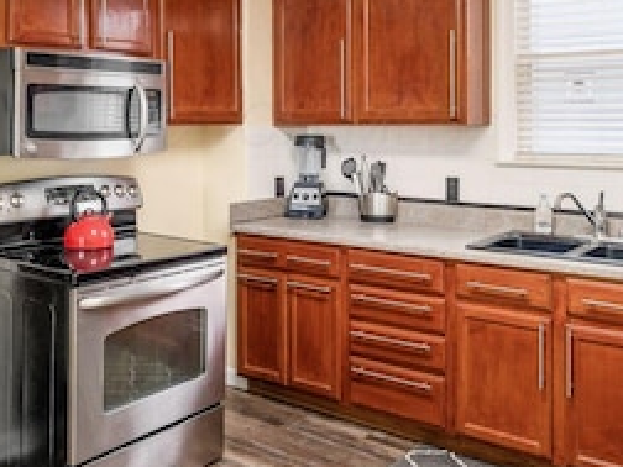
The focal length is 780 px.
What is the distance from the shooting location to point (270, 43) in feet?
13.9

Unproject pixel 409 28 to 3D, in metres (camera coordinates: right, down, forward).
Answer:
(0.48, -1.02, 3.74)

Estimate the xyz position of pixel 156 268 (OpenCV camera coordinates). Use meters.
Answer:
(-0.60, 0.12, 3.09)

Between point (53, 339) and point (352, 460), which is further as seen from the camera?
point (352, 460)

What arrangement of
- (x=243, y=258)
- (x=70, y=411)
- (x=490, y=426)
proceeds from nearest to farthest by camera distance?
(x=70, y=411)
(x=490, y=426)
(x=243, y=258)

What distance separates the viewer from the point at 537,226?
145 inches

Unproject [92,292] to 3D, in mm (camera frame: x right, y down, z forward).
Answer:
(-784, 201, 2839)

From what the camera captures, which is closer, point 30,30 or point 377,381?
point 30,30

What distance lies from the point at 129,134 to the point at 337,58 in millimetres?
1201

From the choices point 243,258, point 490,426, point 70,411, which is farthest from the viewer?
point 243,258

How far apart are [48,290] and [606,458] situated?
2.17 metres

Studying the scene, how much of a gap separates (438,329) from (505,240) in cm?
52

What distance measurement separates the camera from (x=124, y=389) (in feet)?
9.99

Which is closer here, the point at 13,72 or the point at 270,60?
the point at 13,72

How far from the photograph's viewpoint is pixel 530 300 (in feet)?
10.5

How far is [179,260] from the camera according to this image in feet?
10.4

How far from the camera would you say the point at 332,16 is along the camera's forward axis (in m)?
3.98

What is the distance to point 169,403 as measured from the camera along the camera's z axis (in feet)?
10.5

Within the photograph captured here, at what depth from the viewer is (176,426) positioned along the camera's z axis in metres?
3.24

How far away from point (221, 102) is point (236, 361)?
1.39m

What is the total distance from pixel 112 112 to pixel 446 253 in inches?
61.4

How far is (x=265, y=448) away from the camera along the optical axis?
142 inches

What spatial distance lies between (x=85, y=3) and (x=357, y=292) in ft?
5.84
